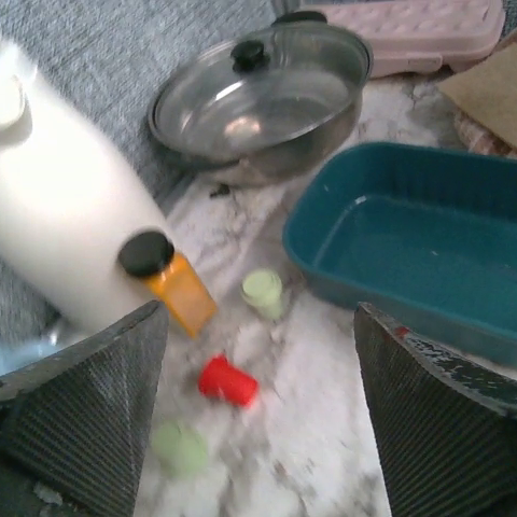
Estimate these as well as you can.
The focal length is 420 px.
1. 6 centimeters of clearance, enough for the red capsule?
yes
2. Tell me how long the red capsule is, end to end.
roughly 4.9 centimeters
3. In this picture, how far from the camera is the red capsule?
roughly 32.9 centimeters
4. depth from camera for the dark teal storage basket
roughly 37.1 centimeters
